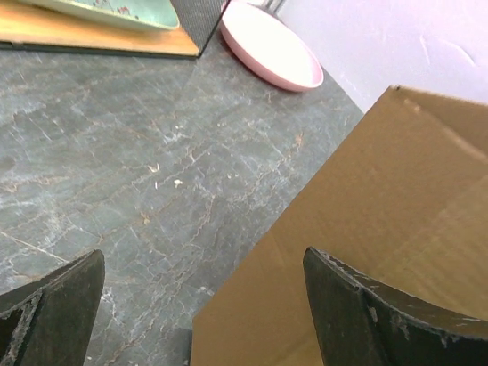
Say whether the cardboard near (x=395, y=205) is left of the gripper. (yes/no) no
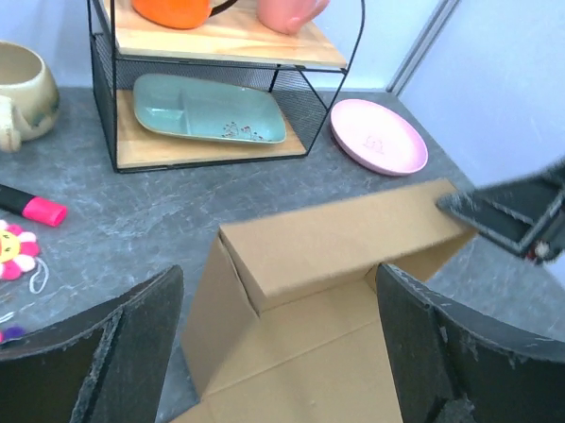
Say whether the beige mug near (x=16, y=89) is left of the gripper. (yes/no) yes
